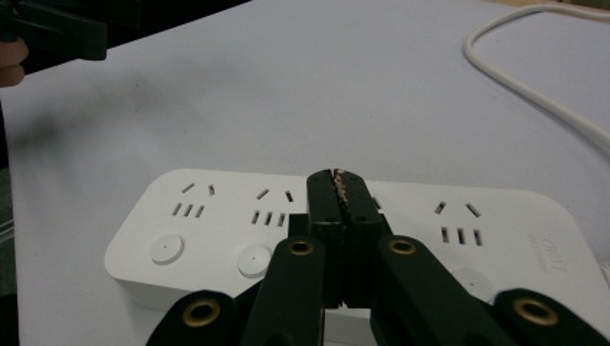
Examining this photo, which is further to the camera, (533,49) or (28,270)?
(533,49)

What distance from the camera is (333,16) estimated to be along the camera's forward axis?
38.1 cm

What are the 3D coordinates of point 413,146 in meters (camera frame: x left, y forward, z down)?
(-0.074, 0.210, -0.019)

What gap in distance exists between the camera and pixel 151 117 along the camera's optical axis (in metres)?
0.27

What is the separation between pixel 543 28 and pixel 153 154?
0.38 metres

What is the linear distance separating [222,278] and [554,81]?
279mm

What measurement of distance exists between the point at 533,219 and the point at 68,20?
0.26m

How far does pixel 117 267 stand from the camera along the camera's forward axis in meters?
0.14

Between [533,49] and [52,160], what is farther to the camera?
[533,49]

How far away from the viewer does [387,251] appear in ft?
0.23

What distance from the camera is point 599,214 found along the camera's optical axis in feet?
0.53

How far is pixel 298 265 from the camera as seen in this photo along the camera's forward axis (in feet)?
0.21

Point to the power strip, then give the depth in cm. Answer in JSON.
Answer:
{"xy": [216, 216], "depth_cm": 14.9}

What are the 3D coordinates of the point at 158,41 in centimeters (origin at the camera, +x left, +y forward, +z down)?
(18.1, 38.9, -16.6)

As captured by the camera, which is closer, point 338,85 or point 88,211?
point 88,211

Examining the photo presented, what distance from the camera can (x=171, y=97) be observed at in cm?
29.0

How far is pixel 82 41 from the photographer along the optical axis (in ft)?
0.60

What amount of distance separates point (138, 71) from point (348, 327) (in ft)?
1.13
